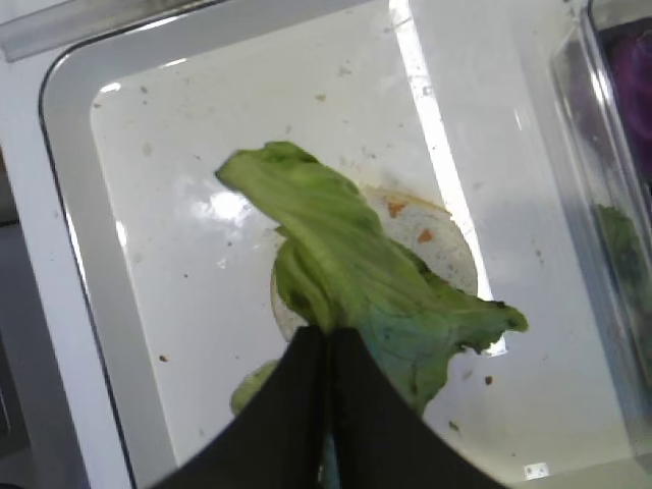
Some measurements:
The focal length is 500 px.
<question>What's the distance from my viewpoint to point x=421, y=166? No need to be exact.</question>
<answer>23 cm</answer>
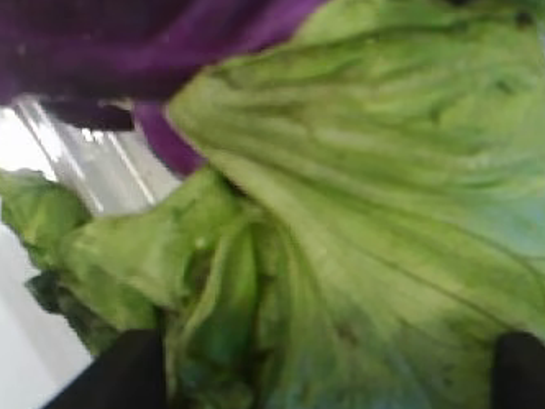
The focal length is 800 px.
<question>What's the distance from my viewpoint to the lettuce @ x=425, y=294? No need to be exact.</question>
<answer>11 cm</answer>
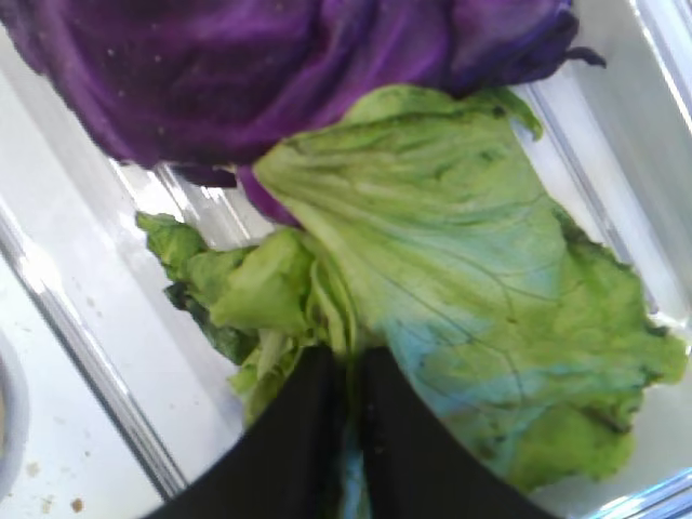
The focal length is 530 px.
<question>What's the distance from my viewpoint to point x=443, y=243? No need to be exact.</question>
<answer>12 cm</answer>
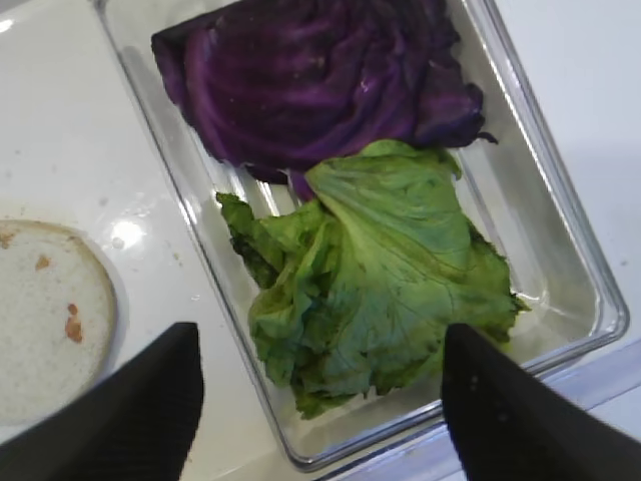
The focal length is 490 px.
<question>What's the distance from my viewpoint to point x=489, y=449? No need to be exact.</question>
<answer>9 cm</answer>
